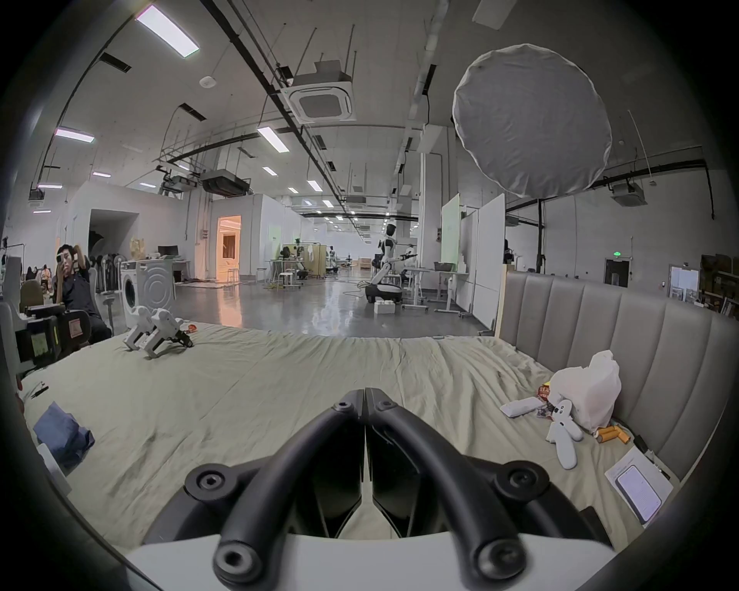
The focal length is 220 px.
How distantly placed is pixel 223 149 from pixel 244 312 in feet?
19.309

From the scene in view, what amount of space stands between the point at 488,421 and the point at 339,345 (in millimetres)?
634

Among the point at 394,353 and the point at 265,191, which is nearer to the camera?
the point at 394,353

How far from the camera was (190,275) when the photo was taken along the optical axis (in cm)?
555.0

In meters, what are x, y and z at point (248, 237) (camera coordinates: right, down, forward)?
(-3.935, -1.892, 6.279)

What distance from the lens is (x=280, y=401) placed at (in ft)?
1.609

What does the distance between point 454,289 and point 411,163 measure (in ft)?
14.579

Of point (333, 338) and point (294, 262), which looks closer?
point (333, 338)

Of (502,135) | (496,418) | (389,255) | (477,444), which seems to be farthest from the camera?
(389,255)

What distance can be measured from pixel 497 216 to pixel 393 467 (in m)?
3.004

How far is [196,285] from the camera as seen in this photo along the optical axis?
16.917 feet

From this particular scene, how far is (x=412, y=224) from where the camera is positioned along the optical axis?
702.6cm

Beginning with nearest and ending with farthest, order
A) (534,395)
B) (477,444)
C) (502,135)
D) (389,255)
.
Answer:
(477,444)
(534,395)
(502,135)
(389,255)

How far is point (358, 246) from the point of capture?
722.7cm

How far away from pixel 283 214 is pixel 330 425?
8279 mm

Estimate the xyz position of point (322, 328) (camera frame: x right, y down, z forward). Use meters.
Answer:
(-0.610, 0.411, 2.756)

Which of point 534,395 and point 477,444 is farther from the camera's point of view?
point 534,395

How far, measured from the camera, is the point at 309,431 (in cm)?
6.6

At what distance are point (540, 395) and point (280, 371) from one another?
0.815 metres

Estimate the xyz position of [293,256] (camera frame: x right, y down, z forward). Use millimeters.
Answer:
(-2353, -1206, 6393)

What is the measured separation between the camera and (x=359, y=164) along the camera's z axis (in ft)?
22.023

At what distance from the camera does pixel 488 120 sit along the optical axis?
2.387 feet

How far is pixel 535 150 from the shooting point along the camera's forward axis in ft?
2.293
